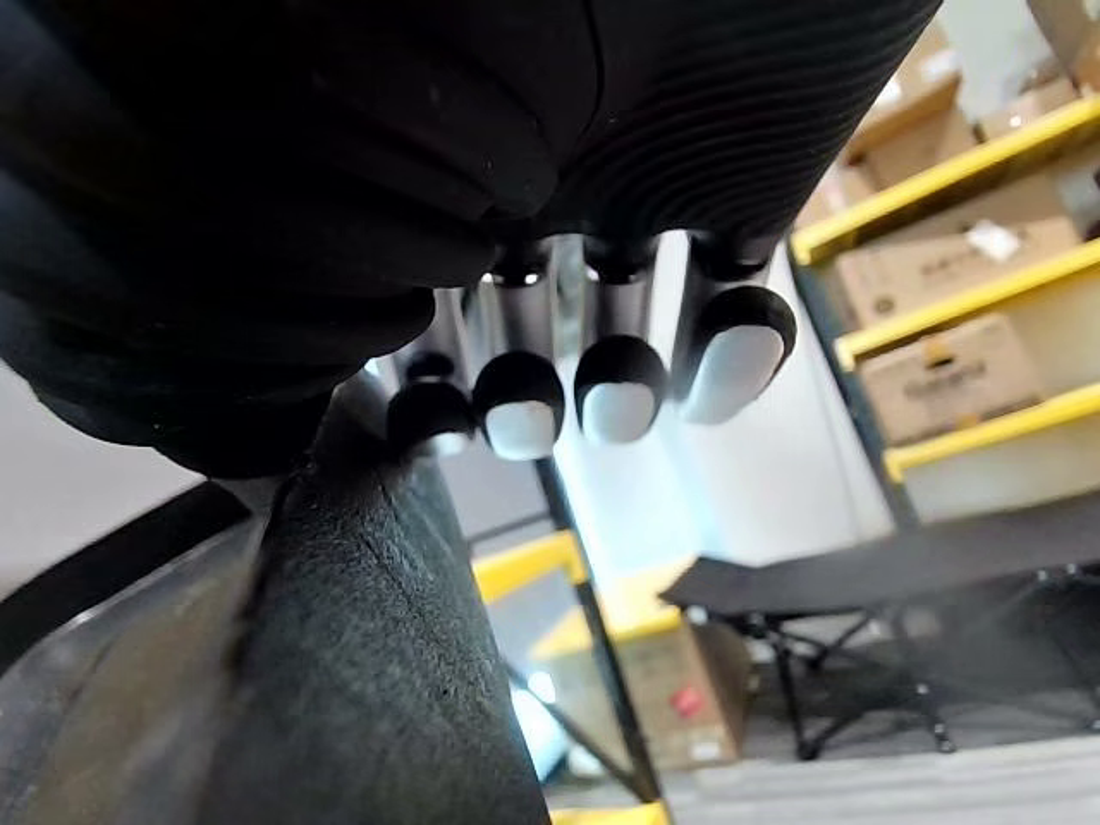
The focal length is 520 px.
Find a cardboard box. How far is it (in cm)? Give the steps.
Location: (1006, 231)
Edges: (942, 214), (970, 288)
Apparent size = √((970 - 942)² + (288 - 214)²) = 79 px
Real size ≈ 19.2 cm
Depth = focal length × real size / apparent size = 520 × 19.2 / 79 = 126.4 cm
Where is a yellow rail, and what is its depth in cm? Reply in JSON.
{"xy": [994, 153], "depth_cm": 108.4}
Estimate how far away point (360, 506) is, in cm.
9.8
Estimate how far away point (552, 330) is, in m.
0.125
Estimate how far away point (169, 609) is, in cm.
8.4
